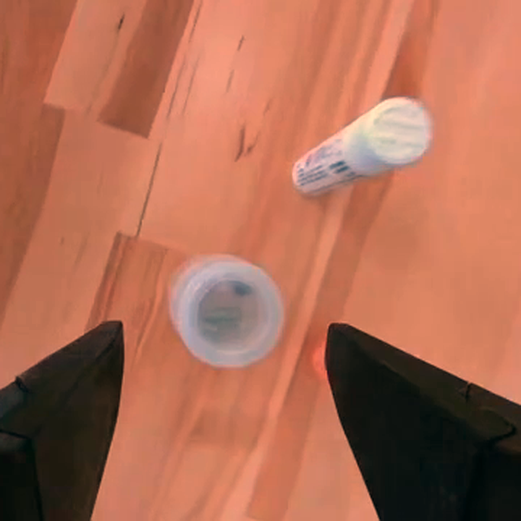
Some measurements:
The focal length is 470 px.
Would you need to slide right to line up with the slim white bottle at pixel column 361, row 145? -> Yes
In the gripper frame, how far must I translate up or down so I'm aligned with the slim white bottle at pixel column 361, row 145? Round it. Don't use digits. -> Up by four centimetres
